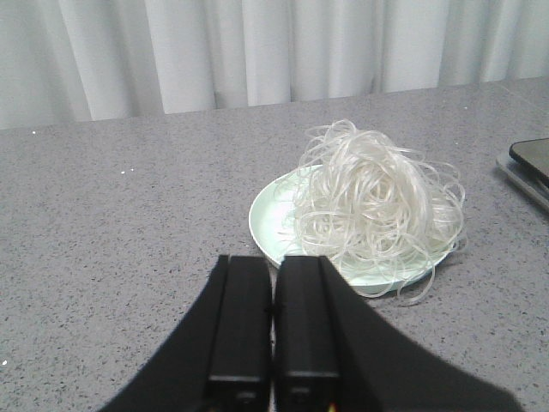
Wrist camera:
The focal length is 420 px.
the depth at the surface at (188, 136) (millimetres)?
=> 610 mm
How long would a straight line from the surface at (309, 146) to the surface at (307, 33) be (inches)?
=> 8.8 in
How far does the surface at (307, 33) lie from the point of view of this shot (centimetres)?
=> 67.9 cm
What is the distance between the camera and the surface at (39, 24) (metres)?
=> 0.631 m
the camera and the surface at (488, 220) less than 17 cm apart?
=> No
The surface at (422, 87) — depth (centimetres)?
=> 72.0 cm
